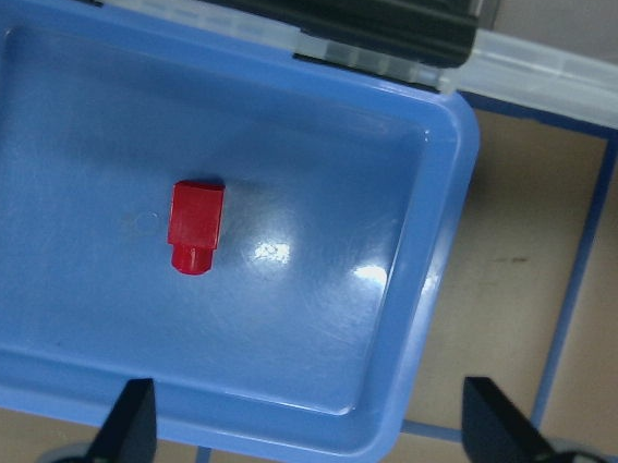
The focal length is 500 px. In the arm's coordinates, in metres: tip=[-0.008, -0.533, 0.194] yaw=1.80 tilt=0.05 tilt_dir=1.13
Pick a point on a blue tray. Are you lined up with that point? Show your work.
Blue tray: pixel (69, 113)
Spot straight below the gripper: (279, 249)
Error right in the picture ≈ -0.138 m
Error up in the picture ≈ 0.093 m
Picture right, in the arm's axes = (cos(yaw), sin(yaw)) = (cos(1.80), sin(1.80)) = (-0.227, 0.974)
Picture up, in the arm's axes = (-sin(yaw), cos(yaw)) = (-0.974, -0.227)
Move = error right × picture right + error up × picture up = -0.138 × (-0.227, 0.974) + 0.093 × (-0.974, -0.227) = (-0.059, -0.156) m
Goal = tip + move = (-0.008, -0.533) + (-0.059, -0.156) = (-0.067, -0.689) m
Length of the move = √((-0.059)² + (-0.156)²) = 0.167 m
Lined up (within 0.02 m)? 0.167 ≥ 0.02, so no
